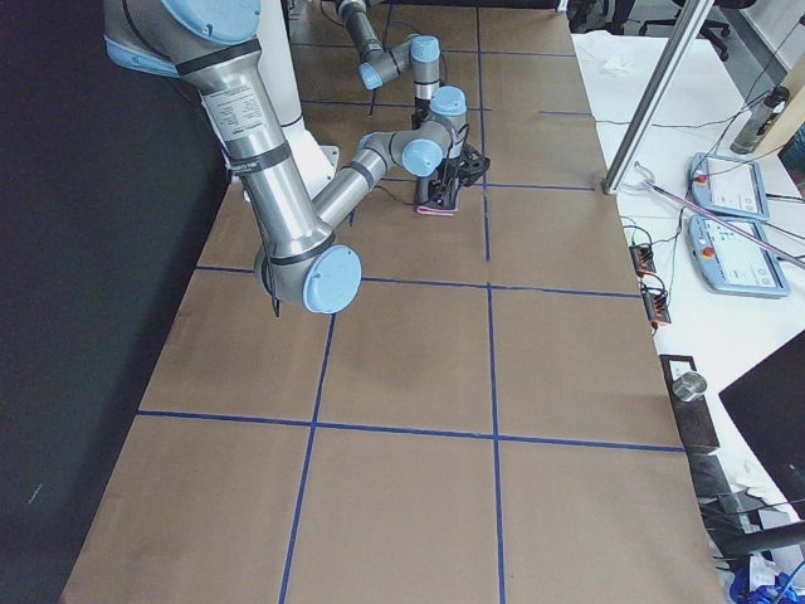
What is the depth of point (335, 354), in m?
1.120
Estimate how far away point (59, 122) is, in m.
0.837
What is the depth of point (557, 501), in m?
0.932
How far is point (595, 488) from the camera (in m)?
0.943
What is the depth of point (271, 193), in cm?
69.1
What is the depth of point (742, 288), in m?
1.326
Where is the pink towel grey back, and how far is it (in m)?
(425, 209), 1.391 m
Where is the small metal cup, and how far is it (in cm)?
(688, 386), 108.0 cm
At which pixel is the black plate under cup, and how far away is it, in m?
(694, 420), 1.064 m
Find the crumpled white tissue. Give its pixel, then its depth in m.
(613, 67), 2.036 m
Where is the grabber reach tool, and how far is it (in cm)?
(645, 178), 162.6 cm
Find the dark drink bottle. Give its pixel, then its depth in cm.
(776, 96), 156.2 cm
